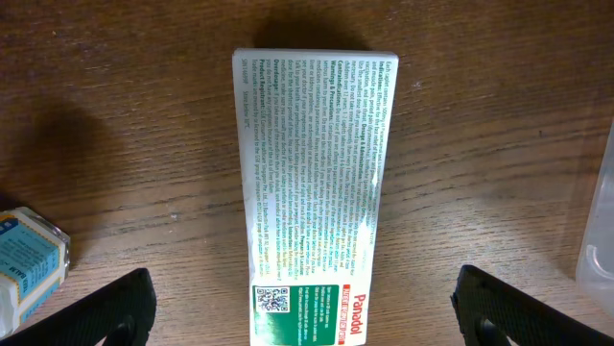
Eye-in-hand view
How far does the camera sit from the spot at (519, 228) (millimeters)?
about 151 millimeters
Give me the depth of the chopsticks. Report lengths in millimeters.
no chopsticks in view
